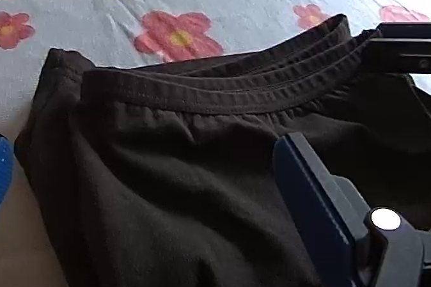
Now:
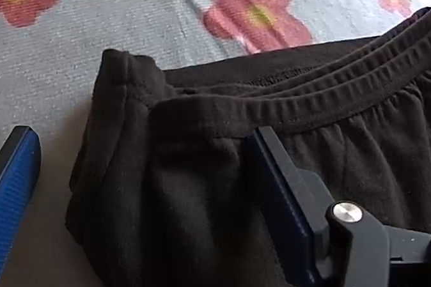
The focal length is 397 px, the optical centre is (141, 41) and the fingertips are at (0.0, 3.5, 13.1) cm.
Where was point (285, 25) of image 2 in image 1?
[200, 43]
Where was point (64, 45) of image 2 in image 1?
[33, 59]
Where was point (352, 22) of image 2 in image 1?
[264, 39]
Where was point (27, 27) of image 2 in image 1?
[11, 49]
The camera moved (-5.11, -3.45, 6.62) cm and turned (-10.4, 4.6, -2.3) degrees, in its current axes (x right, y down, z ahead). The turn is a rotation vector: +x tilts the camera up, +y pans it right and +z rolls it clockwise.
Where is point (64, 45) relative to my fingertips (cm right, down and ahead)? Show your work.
Match in image 1: (33, 59)
Lens distortion: small
Without the rotation = (33, 59) rotated by (10.4, -4.6, 2.3) degrees = (-3, -19)
Parallax in x = -3 - 64 = -67 px
Pixels from centre = -3 - 141 = -144 px
Depth = (focal length × move right - pixels from centre × move ahead) / parallax = (397 × (-5.11) - (-144) × 6.62) / (-67) = (-2028.67 - (-953.28)) / (-67) = -1075.39 / (-67) = 16.1 cm
Right of the camera = (x - centre x) × depth / focal length = (64 - 141) × 16.1 / 397 = -3.1 cm
Down from the camera = (y - centre y) × depth / focal length = (45 - 41) × 16.1 / 397 = 0.2 cm
Offset = (right, down, depth) - fingertips = (-3.1, 0.2, 16.1) - (0.0, 3.5, 13.1) = (-3.1, -3.3, 3.0) cm
Between the fingers? no
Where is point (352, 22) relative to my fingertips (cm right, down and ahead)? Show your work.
Match in image 1: (264, 39)
Lens distortion: too large to triangulate
Depth ≈ 19.2 cm
Right of the camera ≈ 11.3 cm
Down from the camera ≈ -1.0 cm
Offset = (right, down, depth) - fingertips = (11.3, -1.0, 19.2) - (0.0, 3.5, 13.1) = (11.3, -4.5, 6.1) cm
Between the fingers? no
